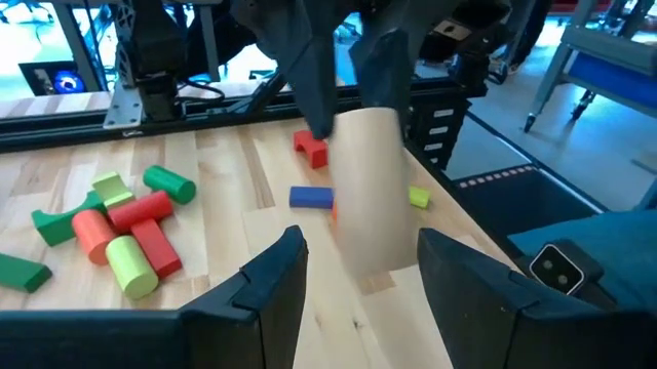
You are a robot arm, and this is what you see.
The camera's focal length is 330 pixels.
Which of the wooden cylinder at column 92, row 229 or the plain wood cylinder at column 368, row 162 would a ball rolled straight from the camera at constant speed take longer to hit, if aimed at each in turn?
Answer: The wooden cylinder.
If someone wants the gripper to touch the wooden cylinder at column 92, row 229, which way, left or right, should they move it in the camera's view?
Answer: Left.
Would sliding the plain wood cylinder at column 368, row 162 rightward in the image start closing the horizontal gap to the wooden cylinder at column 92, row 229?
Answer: No.
